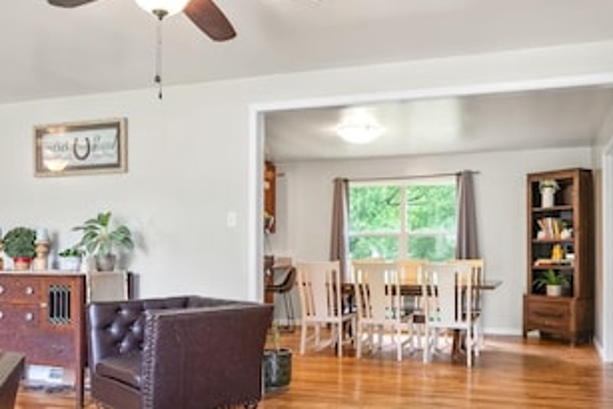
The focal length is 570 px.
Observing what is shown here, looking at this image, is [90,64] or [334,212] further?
[334,212]

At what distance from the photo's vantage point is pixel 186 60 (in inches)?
160

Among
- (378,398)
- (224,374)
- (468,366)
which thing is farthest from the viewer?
(468,366)

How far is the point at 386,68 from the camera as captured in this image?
3960 mm

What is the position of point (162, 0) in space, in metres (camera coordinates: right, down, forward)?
(-0.49, -0.71, 2.11)

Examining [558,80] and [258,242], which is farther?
[258,242]

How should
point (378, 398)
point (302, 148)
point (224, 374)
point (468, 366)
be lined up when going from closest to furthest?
point (224, 374), point (378, 398), point (468, 366), point (302, 148)

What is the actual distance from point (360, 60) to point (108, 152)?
2.27 metres

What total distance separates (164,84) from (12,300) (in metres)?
1.97

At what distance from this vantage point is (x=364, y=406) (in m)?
3.73

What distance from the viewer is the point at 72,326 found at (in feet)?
13.7

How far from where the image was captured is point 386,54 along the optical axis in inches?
149

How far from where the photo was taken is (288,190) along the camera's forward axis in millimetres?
8383

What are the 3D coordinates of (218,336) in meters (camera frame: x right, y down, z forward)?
(-0.48, 0.75, 3.24)

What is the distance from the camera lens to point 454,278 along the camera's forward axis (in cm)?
499

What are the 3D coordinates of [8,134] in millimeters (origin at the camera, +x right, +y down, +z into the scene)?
(-2547, -586, 5321)

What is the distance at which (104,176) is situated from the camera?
4893 mm

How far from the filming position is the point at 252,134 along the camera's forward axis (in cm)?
437

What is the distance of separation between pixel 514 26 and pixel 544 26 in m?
0.17

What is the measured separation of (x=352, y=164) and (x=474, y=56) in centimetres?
436

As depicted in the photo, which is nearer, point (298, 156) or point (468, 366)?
point (468, 366)

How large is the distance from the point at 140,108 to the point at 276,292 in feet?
11.8

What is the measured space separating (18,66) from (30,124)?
1.04m
